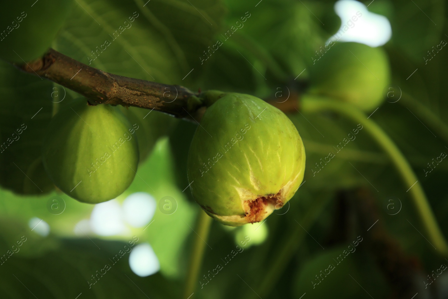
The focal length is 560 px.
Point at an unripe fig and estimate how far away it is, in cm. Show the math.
Pixel: (244, 159)
Edge pixels: (235, 225), (253, 97)
Size in pixels = sqrt((253 - 235)**2 + (225 - 97)**2) = 129 px
Real size ~ 4.5 cm
Distance from the camera = focal length * real size / size in pixels = 560 * 4.5 / 129 = 19.5 cm
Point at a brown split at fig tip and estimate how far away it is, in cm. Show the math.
Pixel: (262, 207)
Edge pixels: (245, 217), (281, 195)
Size in pixels = sqrt((281 - 245)**2 + (217 - 195)**2) = 42 px
Real size ~ 1.5 cm
Distance from the camera = focal length * real size / size in pixels = 560 * 1.5 / 42 = 20.0 cm
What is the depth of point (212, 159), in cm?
19.3
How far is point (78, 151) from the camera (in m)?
0.21
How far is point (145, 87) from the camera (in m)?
0.20
